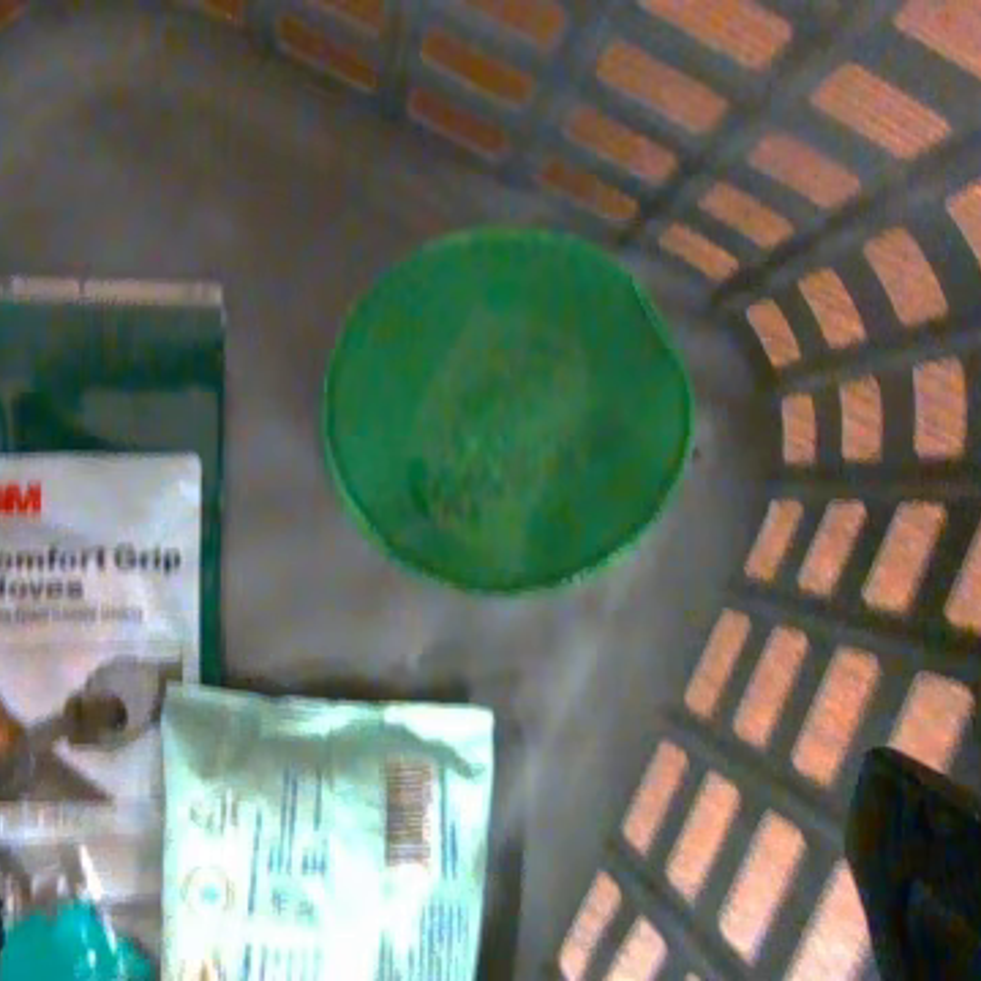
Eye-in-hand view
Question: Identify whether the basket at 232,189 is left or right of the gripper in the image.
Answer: left

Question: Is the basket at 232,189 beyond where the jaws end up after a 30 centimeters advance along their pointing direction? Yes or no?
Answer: no

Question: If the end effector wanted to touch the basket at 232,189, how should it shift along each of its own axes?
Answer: left by 5.0 centimeters, up by 4.1 centimeters, forward by 17.7 centimeters

